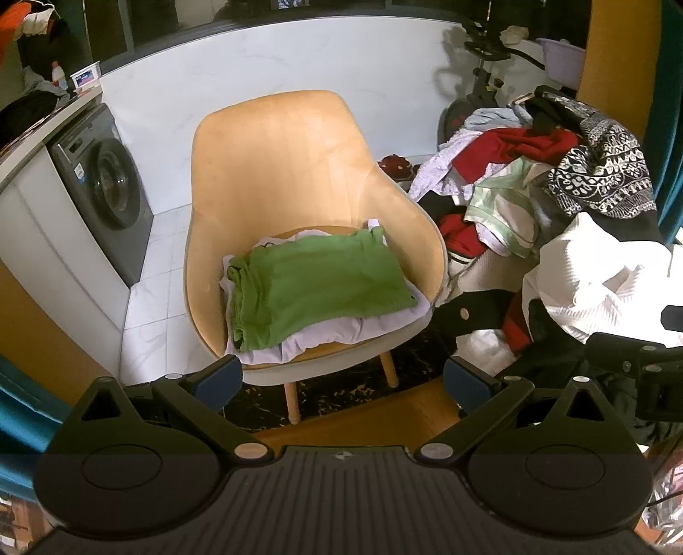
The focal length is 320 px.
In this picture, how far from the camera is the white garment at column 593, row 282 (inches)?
13.2 inches
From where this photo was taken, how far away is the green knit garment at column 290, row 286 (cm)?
63.6 centimetres
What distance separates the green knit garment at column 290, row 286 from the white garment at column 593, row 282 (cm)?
54.5 centimetres
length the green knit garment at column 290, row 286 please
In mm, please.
366 millimetres
